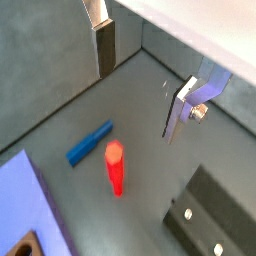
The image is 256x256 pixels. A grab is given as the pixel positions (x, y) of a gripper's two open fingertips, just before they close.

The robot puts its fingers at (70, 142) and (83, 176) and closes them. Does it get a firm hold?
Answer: Yes

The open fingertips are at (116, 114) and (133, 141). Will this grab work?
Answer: No

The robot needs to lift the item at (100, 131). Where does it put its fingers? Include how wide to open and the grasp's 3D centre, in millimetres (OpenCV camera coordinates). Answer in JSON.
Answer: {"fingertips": [[90, 131], [96, 157]], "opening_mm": 50, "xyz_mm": [-63, 22, 310]}

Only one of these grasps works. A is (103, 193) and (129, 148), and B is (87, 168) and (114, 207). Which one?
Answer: A

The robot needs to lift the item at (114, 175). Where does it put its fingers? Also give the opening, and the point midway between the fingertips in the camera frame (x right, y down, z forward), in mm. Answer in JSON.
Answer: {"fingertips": [[99, 170], [131, 164]], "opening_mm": 44, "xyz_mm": [-13, 40, 215]}

